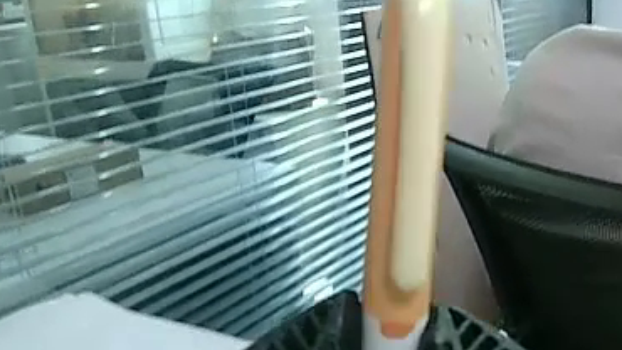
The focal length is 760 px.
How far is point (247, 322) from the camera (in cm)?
111.6
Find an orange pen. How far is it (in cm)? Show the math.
Position in the image: (411, 115)
Edges: (367, 241), (434, 246)
Apparent size = sqrt((434 - 367)^2 + (246 - 241)^2) = 67 px
True size: about 1.2 cm
Distance = focal length * true size / apparent size = 760 * 1.2 / 67 = 13.6 cm
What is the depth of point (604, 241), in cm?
51.5
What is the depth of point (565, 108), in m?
0.562
